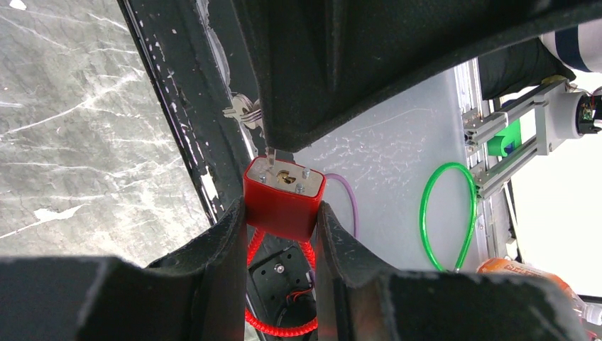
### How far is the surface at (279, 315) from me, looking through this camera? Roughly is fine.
40 centimeters.

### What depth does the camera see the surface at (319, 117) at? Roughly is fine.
10 centimeters.

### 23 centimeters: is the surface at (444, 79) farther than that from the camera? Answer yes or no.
Yes.

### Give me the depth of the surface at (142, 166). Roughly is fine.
31 centimeters.

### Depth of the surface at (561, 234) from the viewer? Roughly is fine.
232 centimeters.

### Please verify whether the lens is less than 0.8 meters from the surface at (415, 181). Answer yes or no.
Yes.

